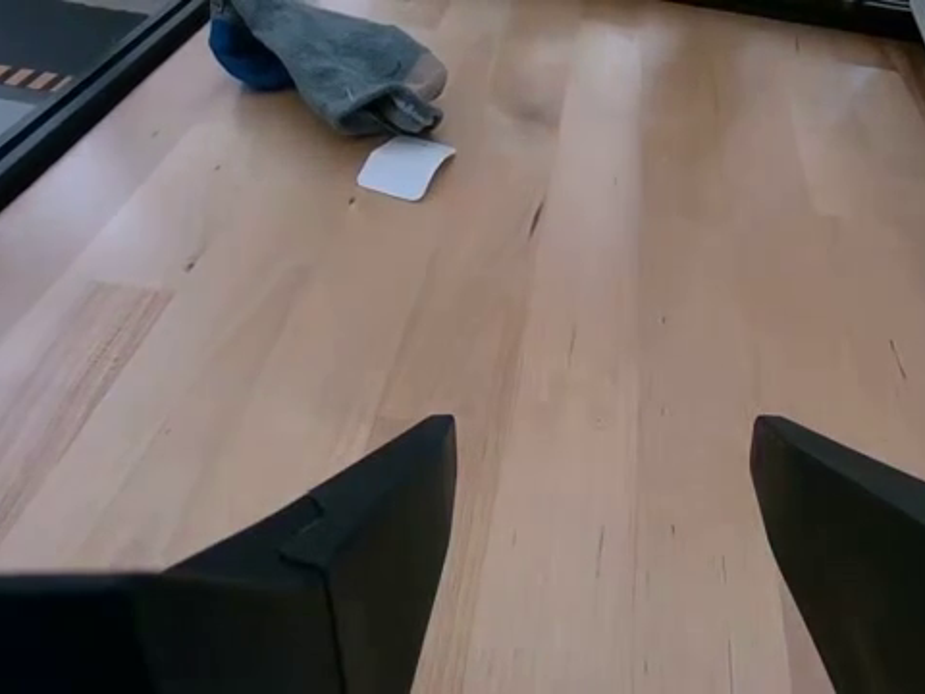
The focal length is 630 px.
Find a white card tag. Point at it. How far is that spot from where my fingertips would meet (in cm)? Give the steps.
Where the fingertips would meet: pixel (610, 457), depth: about 10.9 cm
White card tag: pixel (401, 164), depth: about 32.6 cm
Forward = object depth - fingertip depth = 32.6 - 10.9 = 21.7 cm
Right of the fingertips: about -8.8 cm
Down from the fingertips: about -11.6 cm
Total distance = sqrt(forward^2 + right^2 + down^2) = sqrt(21.7^2 + (-8.8)^2 + (-11.6)^2) = 26.1 cm
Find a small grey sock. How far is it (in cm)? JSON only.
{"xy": [367, 74], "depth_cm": 32.1}
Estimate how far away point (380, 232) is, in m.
0.29
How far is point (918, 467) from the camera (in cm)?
23.6
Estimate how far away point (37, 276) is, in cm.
25.6
